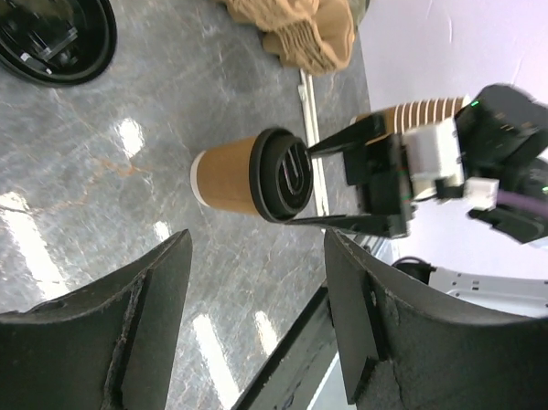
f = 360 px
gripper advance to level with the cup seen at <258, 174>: 5 inches
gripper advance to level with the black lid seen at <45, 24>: 6 inches
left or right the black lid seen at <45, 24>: left
